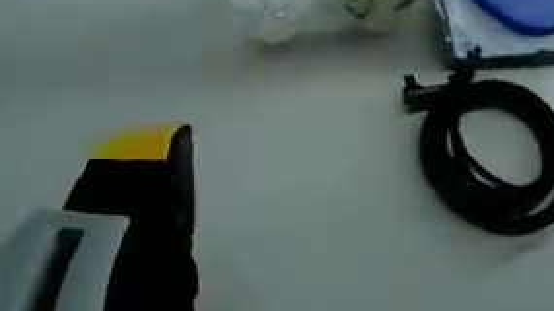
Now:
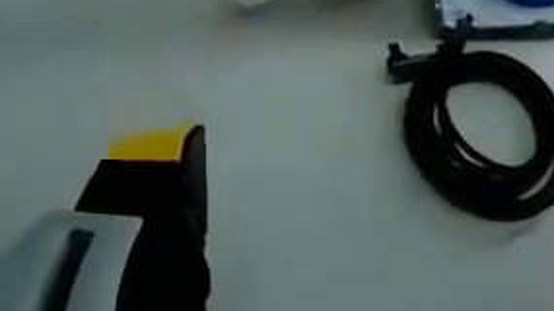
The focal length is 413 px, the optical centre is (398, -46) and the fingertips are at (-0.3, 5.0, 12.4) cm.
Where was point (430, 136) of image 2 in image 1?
[444, 160]
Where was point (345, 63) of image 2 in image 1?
[362, 94]
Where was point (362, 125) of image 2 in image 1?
[378, 151]
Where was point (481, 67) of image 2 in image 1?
[490, 94]
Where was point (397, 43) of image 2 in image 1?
[412, 75]
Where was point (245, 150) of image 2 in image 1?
[270, 176]
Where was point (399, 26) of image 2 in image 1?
[413, 59]
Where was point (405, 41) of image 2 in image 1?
[419, 73]
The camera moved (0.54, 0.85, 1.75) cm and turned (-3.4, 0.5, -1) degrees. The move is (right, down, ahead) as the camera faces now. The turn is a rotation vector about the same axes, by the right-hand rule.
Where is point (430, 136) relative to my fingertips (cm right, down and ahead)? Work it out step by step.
In image 1: (444, 160)
Lens distortion: too large to triangulate
Depth ≈ 19.5 cm
Right of the camera ≈ 1.6 cm
Down from the camera ≈ 9.2 cm
Offset = (right, down, depth) − fingertips = (1.6, 9.2, 19.5) − (-0.3, 5.0, 12.4) = (1.9, 4.2, 7.1) cm
If I closed now, would that point be between the fingertips? no
